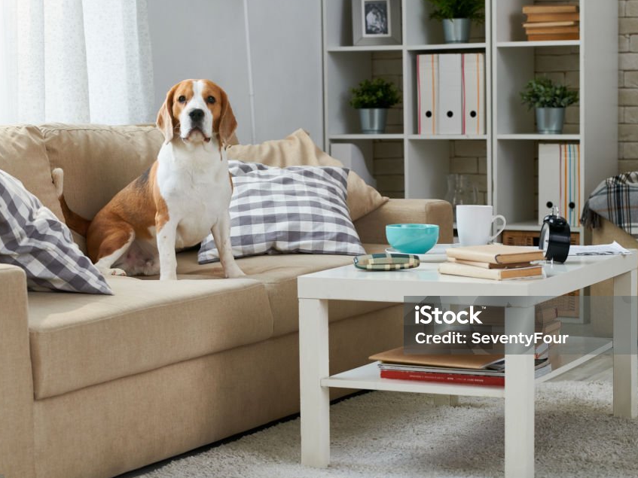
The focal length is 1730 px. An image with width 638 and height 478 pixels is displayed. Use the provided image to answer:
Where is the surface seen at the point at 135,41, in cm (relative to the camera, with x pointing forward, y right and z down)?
(595, -63, -68)

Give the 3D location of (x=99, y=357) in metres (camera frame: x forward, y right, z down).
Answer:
(3.61, -0.46, 0.25)

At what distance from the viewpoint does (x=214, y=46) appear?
689cm

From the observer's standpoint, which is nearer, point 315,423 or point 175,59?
point 315,423

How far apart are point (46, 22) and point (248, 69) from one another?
1750mm

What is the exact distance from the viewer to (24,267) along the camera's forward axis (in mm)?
3808

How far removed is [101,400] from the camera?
369cm

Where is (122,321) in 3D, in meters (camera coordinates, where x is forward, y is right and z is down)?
(3.69, -0.42, 0.18)

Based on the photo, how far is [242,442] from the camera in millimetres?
4286

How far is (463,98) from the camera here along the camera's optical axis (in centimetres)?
742

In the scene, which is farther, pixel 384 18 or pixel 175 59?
pixel 384 18

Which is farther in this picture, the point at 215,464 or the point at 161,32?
the point at 161,32

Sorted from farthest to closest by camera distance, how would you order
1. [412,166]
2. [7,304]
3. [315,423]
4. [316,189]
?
1. [412,166]
2. [316,189]
3. [315,423]
4. [7,304]

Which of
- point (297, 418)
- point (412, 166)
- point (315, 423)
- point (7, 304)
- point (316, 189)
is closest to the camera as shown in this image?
point (7, 304)

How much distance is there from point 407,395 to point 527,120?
284 cm

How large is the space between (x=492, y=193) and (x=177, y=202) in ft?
9.51

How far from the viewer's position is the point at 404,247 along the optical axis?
417 cm

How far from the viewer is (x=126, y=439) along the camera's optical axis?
3.81m

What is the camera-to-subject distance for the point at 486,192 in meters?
7.98

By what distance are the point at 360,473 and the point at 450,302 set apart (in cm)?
46

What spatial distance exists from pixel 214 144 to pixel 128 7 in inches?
54.8

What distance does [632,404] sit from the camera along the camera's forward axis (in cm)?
455

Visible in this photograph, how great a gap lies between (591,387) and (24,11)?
2.07 m
